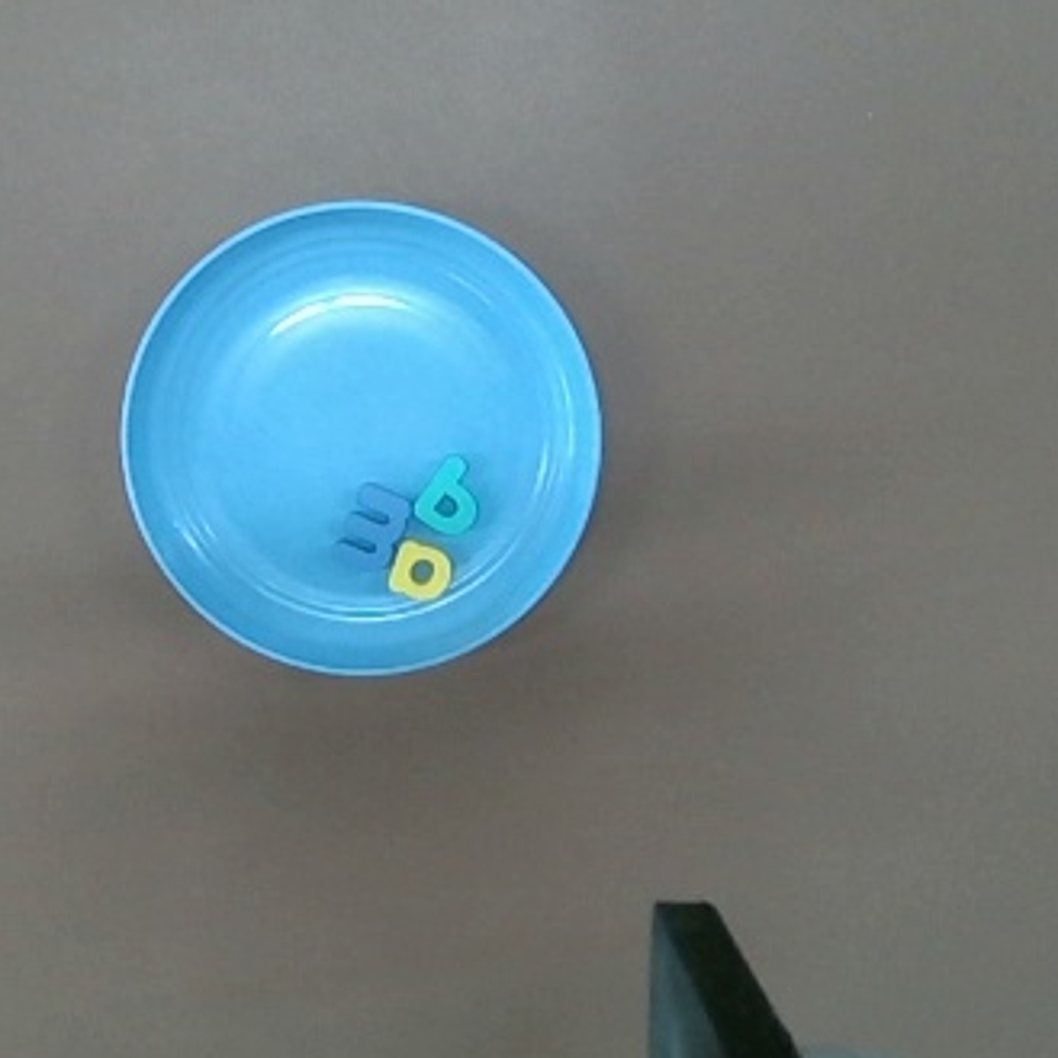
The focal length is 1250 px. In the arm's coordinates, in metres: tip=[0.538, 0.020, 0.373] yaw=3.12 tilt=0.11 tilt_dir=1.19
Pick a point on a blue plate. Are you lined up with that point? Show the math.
Blue plate: at (361, 342)
Where the gripper would land: (378, 437)
Offset right in the picture ≈ -0.006 m
Offset up in the picture ≈ 0.040 m
Picture right, in the arm's axes = (cos(yaw), sin(yaw)) = (cos(3.12), sin(3.12)) = (-1.000, 0.022)
Picture up, in the arm's axes = (-sin(yaw), cos(yaw)) = (-0.022, -1.000)
Move = offset right * picture right + offset up * picture up = -0.006 * (-1.000, 0.022) + 0.040 * (-0.022, -1.000) = (0.005, -0.040) m
Target = tip + move = (0.538, 0.020) + (0.005, -0.040) = (0.543, -0.020) m
Distance to move = sqrt(0.005^2 + (-0.040)^2) = 0.040 m
Lined up (within 0.02 m)? 0.040 >= 0.02, so no
